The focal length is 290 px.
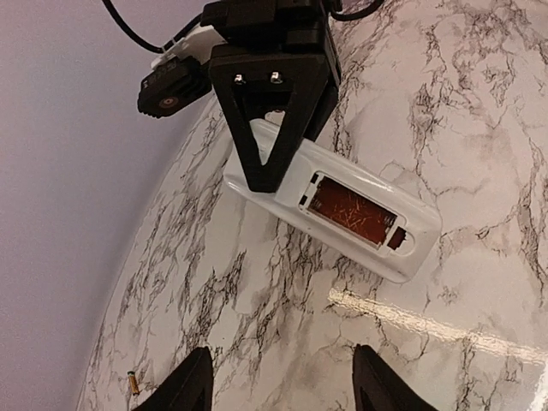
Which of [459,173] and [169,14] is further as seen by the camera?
[169,14]

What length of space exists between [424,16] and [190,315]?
1.893 feet

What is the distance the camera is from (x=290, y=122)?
0.145m

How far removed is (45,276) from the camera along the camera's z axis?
1.449 ft

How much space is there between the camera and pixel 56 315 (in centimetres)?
45.9

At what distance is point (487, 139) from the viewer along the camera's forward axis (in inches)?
9.04

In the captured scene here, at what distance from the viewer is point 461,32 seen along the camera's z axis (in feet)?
0.981

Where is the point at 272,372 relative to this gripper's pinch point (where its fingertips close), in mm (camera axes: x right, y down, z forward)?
(-7, 108, 165)

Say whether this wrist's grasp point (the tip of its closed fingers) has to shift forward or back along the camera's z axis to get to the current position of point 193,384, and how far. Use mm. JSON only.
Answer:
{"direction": "back", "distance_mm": 20}

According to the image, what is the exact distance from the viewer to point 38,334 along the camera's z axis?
42.7cm

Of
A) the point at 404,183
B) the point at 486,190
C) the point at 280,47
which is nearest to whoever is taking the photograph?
the point at 280,47

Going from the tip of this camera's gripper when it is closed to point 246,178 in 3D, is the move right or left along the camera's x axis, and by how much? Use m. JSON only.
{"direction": "left", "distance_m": 0.020}

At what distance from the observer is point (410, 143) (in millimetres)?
282

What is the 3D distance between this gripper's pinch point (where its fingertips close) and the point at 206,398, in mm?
30

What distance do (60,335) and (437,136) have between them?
75.5cm

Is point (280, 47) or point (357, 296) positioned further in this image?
point (357, 296)

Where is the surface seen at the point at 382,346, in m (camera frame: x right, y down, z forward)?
(0.086, 0.113, 0.214)

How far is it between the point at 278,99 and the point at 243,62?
4.4 centimetres

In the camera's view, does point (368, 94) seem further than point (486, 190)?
Yes

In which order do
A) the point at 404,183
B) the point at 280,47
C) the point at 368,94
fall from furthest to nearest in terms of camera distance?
1. the point at 368,94
2. the point at 404,183
3. the point at 280,47

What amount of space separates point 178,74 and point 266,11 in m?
0.082

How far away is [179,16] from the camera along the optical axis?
568 mm

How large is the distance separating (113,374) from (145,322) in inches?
5.71

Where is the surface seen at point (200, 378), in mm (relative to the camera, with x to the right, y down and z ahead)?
(-25, 53, 80)

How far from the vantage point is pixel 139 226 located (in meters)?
0.577

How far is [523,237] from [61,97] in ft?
2.347

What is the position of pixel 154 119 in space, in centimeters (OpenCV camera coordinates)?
(-27.7, -20.5, 58.1)
